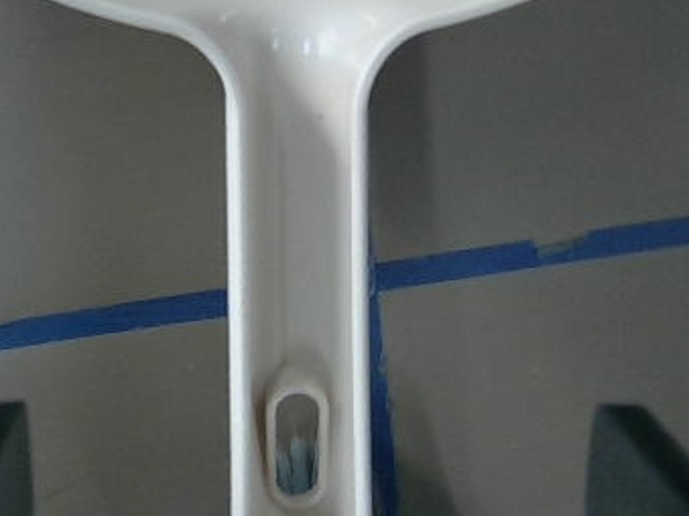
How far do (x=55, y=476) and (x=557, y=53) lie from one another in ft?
0.654

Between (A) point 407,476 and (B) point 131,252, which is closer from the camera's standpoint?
(B) point 131,252

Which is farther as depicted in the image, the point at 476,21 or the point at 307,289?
the point at 476,21

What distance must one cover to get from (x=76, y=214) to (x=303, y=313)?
81mm

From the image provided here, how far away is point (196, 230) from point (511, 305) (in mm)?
99

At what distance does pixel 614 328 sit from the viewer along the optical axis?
30.5cm

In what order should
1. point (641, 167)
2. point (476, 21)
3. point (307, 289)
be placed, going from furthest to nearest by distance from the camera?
point (641, 167)
point (476, 21)
point (307, 289)

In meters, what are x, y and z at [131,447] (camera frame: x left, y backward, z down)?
(0.067, -0.295, 0.060)

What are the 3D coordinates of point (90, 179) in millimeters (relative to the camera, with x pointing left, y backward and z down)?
(73, -263, -22)

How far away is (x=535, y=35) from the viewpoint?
26.9 centimetres

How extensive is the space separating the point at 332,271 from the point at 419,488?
0.377ft

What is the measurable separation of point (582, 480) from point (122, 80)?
0.195 metres

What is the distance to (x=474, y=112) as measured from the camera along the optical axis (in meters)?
0.274

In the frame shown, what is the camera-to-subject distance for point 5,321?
10.79 inches

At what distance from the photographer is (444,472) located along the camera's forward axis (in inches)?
12.37

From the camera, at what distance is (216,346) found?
28.8 centimetres

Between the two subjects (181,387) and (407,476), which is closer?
(181,387)

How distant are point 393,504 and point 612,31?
0.162 metres

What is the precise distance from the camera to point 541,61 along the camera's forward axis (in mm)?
272

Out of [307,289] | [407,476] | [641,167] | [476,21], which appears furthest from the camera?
[407,476]

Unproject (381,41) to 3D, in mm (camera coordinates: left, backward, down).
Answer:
(-9, -232, -53)

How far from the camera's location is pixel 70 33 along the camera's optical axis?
24.8 centimetres

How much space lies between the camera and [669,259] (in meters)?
0.299
